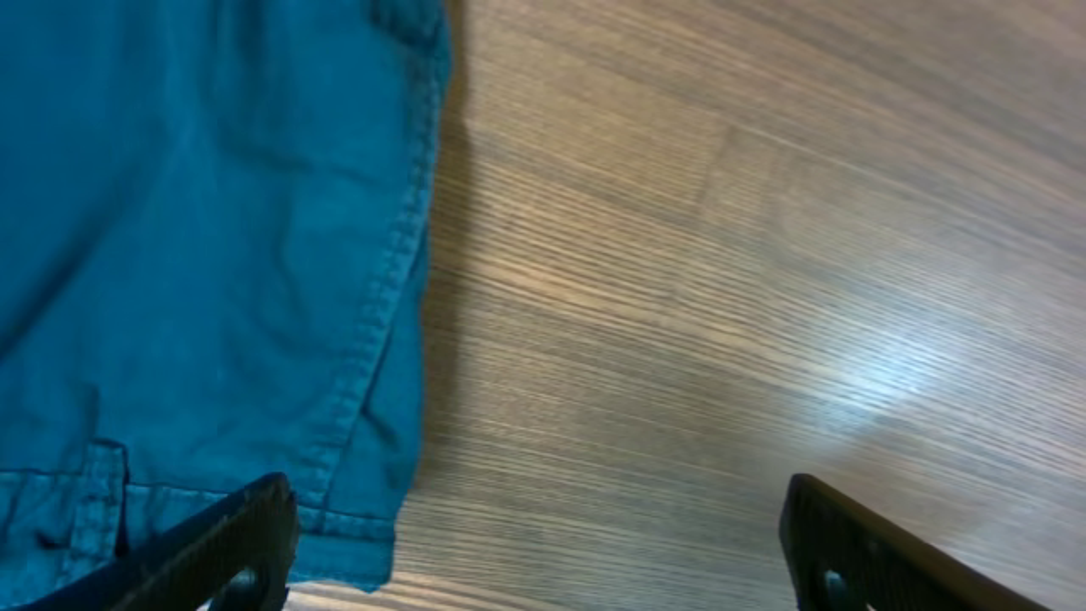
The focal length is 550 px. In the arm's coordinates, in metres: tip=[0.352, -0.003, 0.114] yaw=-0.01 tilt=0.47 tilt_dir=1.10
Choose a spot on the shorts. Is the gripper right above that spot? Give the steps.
Shorts: pixel (187, 255)
Where the gripper would land: (471, 378)
Gap right in the image ≈ -0.083 m
Gap up in the image ≈ 0.045 m
Image right, in the arm's axes = (cos(yaw), sin(yaw)) = (cos(-0.01), sin(-0.01)) = (1.000, -0.010)
Image up, in the arm's axes = (-sin(yaw), cos(yaw)) = (0.010, 1.000)
Move = gap right · image right + gap up · image up = -0.083 · (1.000, -0.010) + 0.045 · (0.010, 1.000) = (-0.083, 0.046) m
Target = tip + move = (0.352, -0.003) + (-0.083, 0.046) = (0.269, 0.043) m
Distance to move = √((-0.083)² + 0.046²) = 0.095 m
Lined up (within 0.02 m)? 0.095 ≥ 0.02, so no
